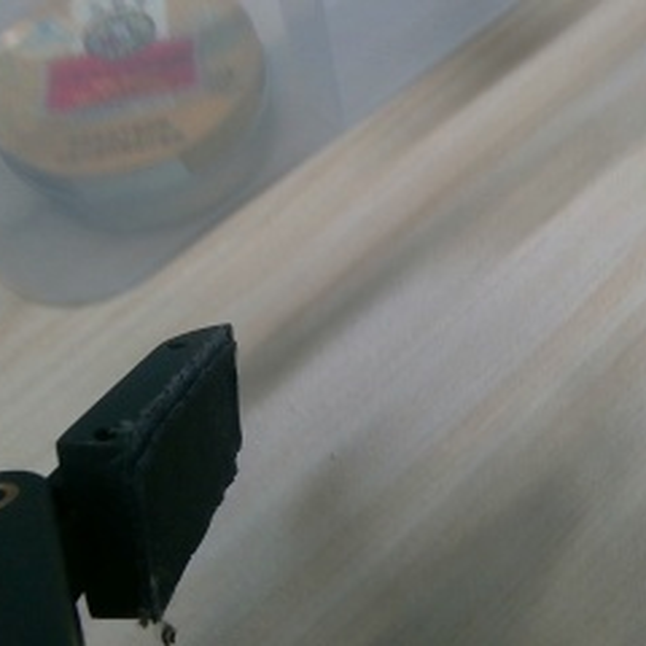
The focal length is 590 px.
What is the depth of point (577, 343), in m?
0.14
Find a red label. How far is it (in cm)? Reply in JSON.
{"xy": [122, 74], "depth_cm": 14.5}
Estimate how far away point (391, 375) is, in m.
0.14
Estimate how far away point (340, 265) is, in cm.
15.2
